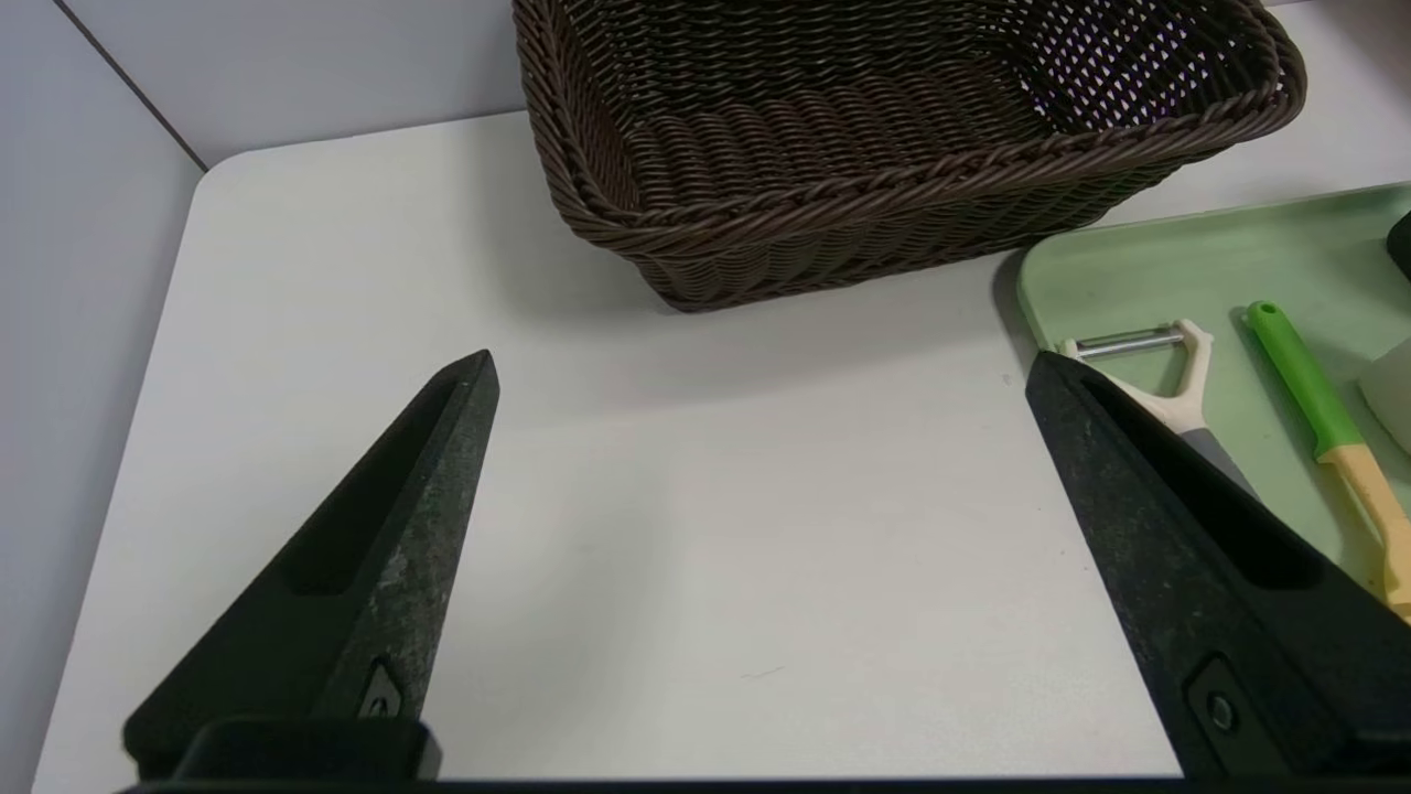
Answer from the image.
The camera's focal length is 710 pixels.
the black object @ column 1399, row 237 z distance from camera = 34 cm
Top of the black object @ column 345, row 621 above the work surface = 23 cm
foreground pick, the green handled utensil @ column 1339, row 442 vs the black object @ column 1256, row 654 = the black object
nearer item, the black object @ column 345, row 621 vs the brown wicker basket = the black object
